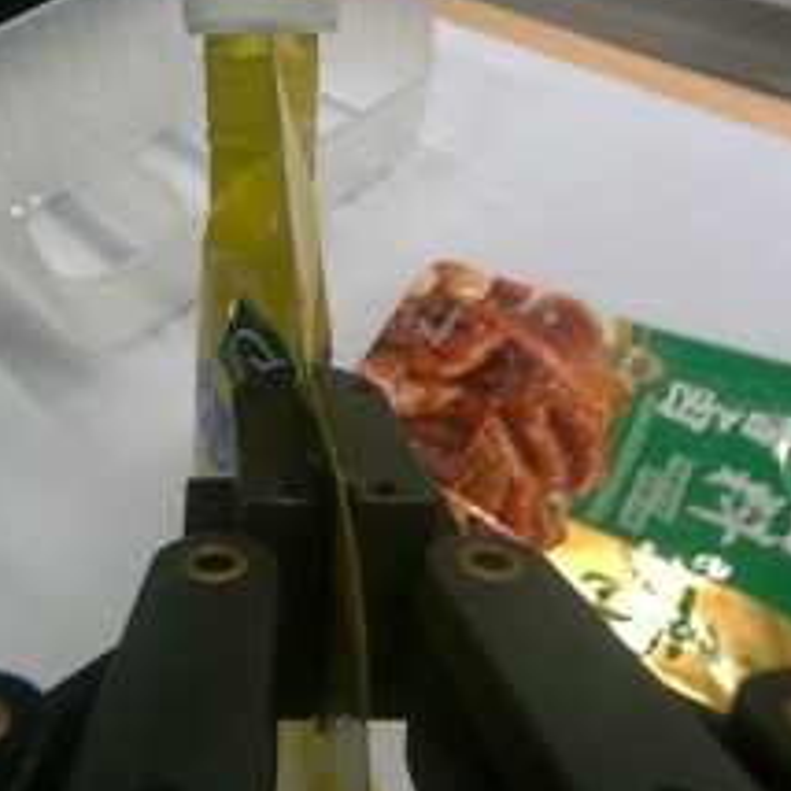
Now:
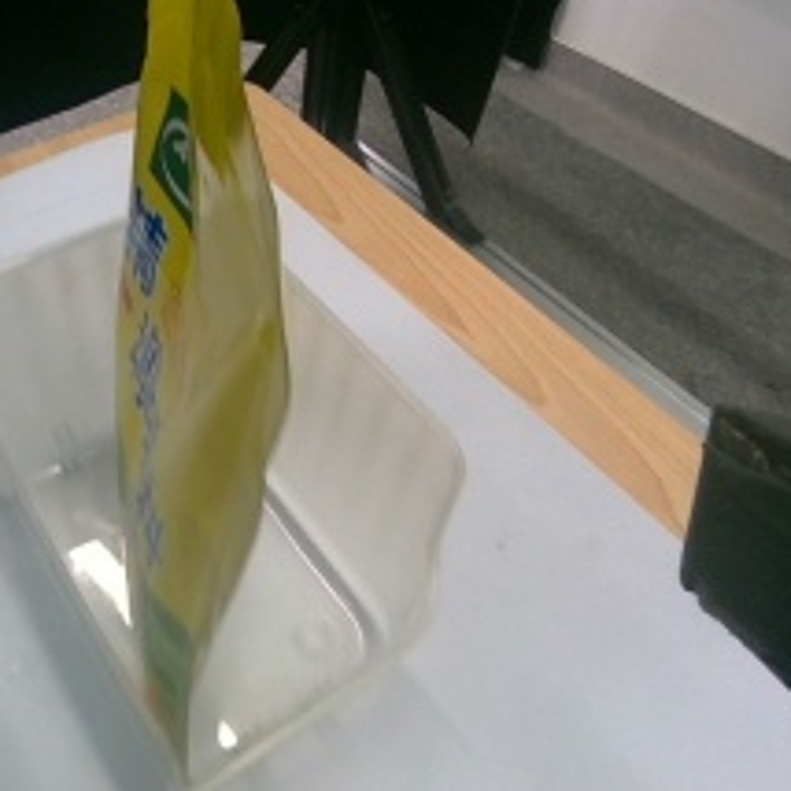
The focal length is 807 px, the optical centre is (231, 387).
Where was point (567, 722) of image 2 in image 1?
[533, 148]
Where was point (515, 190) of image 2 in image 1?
hidden
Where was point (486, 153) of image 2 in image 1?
hidden
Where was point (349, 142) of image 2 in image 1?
hidden
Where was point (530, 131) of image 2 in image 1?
hidden
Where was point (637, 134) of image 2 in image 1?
[595, 7]
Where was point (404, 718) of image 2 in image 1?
[437, 164]
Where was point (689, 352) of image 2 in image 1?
hidden
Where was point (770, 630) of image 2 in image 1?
on the gripper
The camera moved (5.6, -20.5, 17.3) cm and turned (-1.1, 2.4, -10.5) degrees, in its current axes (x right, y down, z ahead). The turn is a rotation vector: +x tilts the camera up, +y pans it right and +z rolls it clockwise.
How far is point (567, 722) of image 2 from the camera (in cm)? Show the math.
Same point in image 1: (533, 148)
Lens distortion: small
Without the rotation = (533, 148) rotated by (1.1, -2.4, 10.5) degrees = (536, 191)
Disparity in y = 191 − 722 = -531 px
Pixels from centre = 191 − 387 = -196 px
Depth = (focal length × move down − pixels from centre × move ahead) / disparity = (807 × (-20.5) − (-196) × 17.3) / (-531) = (-16543.5 − (-3390.8)) / (-531) = -13152.7 / (-531) = 24.8 cm
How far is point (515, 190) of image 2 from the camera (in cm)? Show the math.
Same point in image 1: hidden, so can't triangulate
Depth ≈ 145.7 cm
